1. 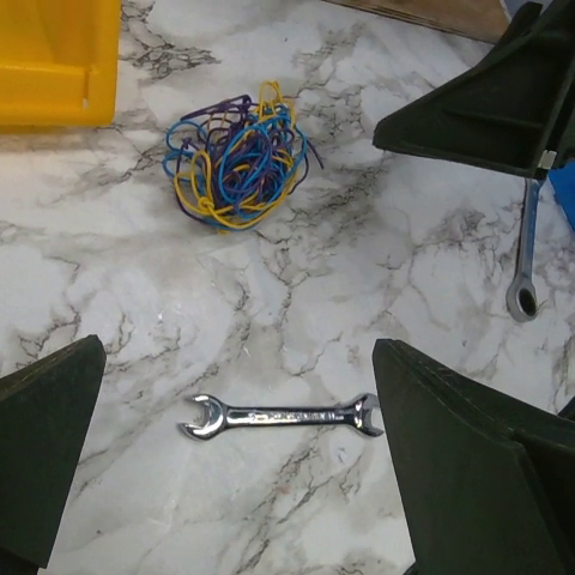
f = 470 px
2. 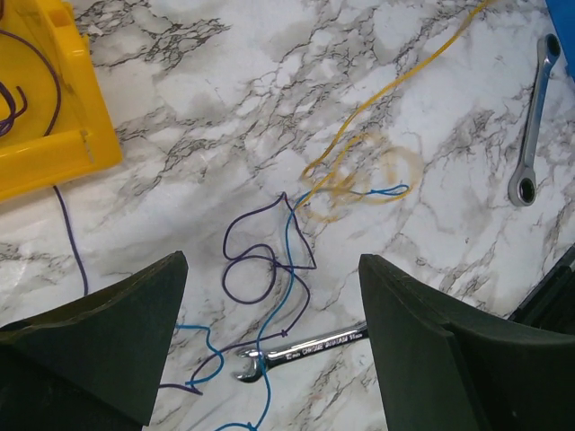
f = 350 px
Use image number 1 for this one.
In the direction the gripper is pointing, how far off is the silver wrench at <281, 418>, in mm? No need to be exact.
Approximately 43 mm

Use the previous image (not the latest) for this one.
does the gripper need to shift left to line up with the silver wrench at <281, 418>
No

